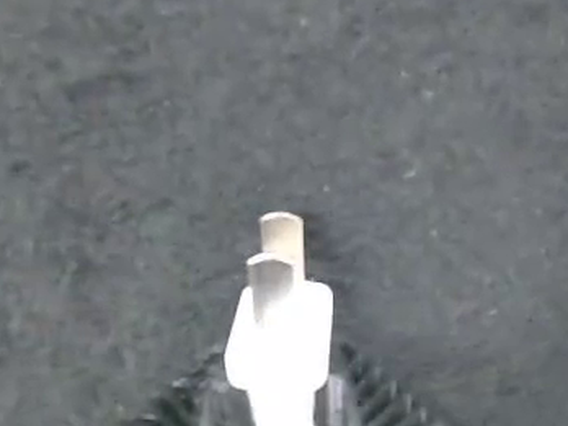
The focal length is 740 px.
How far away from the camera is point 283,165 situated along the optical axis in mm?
117

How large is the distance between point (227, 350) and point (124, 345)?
1.7 cm

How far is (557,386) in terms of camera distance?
13.2 cm

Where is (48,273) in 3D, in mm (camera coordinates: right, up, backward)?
(-37, -10, -119)

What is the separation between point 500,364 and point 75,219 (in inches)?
3.01

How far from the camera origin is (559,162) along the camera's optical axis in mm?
119

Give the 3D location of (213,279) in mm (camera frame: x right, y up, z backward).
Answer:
(-12, -11, -121)

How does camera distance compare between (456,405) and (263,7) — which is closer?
(263,7)

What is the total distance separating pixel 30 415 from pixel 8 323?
1.7 centimetres

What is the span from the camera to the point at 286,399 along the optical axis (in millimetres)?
105

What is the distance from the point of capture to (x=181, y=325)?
0.12 meters

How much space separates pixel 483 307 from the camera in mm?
126

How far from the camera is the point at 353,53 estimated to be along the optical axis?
11.3 centimetres

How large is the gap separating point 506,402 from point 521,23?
0.218 ft

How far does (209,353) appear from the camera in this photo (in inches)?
4.87

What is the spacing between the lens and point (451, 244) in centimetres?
12.2

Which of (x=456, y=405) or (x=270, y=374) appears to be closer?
(x=270, y=374)

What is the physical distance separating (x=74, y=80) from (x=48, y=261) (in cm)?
2.8

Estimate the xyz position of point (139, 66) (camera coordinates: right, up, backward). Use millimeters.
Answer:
(-21, 21, -111)

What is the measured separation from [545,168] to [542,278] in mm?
19
